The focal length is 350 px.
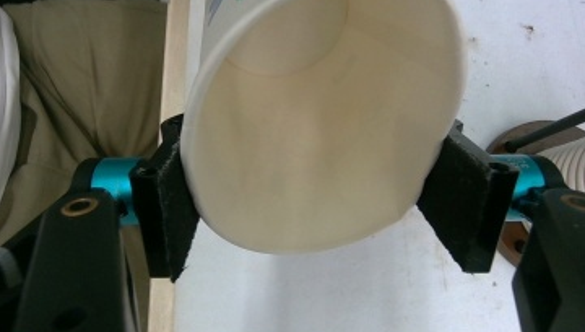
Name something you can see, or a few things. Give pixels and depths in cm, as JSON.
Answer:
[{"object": "cup", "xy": [317, 122], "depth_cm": 12.4}]

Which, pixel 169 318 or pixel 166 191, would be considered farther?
pixel 169 318

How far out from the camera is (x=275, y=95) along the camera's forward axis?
0.132m

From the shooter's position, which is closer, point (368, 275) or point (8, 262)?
point (8, 262)

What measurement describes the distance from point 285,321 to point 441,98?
0.546 ft

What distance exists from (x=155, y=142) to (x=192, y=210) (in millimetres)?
297

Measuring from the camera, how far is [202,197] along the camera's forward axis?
8.6 centimetres

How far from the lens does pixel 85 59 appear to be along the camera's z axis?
0.319 meters

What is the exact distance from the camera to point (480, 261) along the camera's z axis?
3.36 inches

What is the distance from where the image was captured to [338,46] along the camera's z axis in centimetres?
12.4

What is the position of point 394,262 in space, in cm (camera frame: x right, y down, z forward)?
(6.3, 6.0, 22.4)

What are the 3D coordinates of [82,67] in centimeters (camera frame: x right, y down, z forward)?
(-19.6, -9.2, 31.8)

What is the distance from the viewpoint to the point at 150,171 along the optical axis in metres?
0.072

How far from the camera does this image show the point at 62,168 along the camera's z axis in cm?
29.5

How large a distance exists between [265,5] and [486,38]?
26.6cm

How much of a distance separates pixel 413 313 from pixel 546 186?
0.169 metres

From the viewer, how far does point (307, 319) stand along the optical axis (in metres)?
0.211

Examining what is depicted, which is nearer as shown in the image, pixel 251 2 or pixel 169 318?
pixel 251 2
